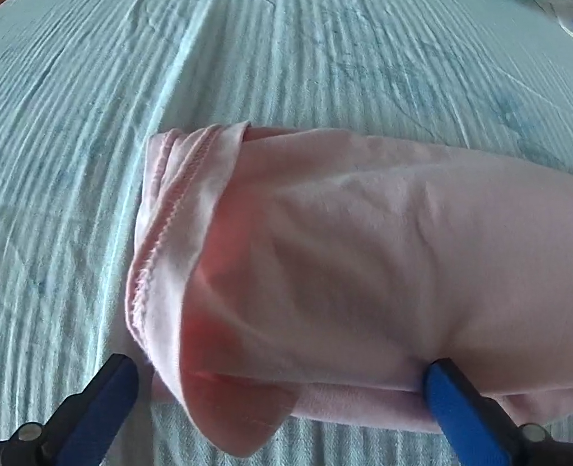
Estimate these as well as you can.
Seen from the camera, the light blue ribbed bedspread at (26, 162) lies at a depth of 14.6 centimetres.
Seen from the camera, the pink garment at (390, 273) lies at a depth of 10.6 centimetres.
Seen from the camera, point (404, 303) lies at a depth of 10.3 centimetres.
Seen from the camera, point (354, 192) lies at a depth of 11.7 centimetres.
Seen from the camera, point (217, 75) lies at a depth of 17.3 centimetres.
